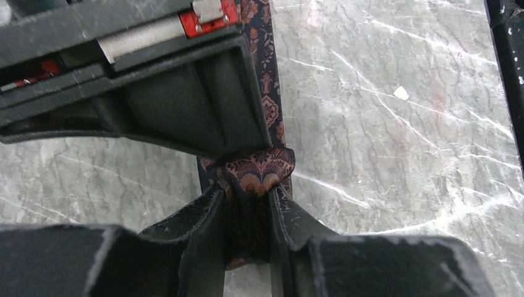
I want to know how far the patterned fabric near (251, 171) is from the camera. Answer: The patterned fabric near (251, 171) sits about 127 millimeters away.
